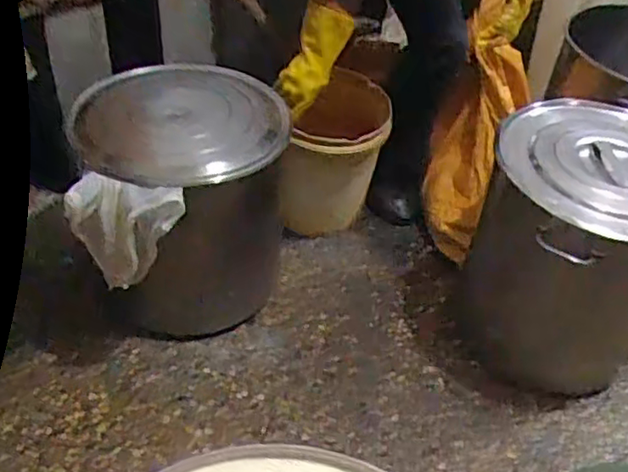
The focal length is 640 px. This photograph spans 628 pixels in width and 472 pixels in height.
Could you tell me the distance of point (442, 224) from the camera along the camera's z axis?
1.679 m

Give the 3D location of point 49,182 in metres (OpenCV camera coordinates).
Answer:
(-0.736, -0.148, 1.785)

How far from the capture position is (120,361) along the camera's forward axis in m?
1.419

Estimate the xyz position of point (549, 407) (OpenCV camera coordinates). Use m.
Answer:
(0.510, 0.372, 1.388)

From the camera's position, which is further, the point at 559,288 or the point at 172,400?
the point at 559,288

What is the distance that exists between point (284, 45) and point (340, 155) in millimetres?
315

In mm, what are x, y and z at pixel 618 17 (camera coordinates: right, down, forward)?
(858, -616, 1808)

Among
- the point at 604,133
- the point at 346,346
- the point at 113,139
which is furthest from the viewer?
the point at 346,346

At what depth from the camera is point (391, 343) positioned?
4.959 ft

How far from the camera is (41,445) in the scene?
1.258 metres

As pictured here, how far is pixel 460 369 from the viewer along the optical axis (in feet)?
4.776

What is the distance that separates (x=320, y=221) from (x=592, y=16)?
93.0 cm

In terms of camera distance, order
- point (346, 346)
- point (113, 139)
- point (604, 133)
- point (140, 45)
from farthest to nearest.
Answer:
point (140, 45), point (346, 346), point (604, 133), point (113, 139)

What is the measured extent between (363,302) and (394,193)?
305 millimetres

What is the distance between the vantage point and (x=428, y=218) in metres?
1.684

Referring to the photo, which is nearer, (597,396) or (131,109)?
(131,109)

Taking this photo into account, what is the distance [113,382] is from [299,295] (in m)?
0.466

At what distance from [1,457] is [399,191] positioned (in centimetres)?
108.4

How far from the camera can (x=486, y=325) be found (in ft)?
5.513

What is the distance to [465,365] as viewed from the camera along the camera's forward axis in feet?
4.819

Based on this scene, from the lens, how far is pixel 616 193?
1.194 meters

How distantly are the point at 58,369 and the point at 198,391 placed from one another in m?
0.314

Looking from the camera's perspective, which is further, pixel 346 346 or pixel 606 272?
pixel 606 272
